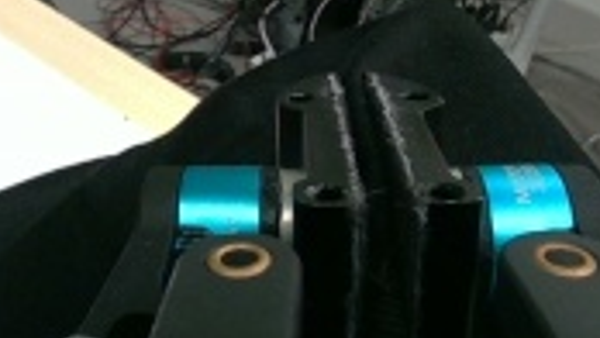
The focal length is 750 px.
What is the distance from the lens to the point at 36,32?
0.574m

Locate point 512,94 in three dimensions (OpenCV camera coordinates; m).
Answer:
(0.044, -0.016, 0.158)

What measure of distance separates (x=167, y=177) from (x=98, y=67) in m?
0.496

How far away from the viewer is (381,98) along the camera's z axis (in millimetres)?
108

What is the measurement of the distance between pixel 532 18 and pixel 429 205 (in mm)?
1826

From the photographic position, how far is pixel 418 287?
81 mm

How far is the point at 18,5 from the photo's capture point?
59.7 centimetres

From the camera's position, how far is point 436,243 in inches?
3.13

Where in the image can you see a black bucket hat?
[63, 256]

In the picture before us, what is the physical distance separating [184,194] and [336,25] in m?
1.733

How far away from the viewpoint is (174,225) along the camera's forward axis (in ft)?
0.265

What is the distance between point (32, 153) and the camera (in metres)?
0.460

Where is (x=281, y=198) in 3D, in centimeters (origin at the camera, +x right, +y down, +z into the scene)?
(-0.2, 0.3, 8.4)

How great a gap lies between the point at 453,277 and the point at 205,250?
27mm

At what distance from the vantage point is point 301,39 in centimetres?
172.2
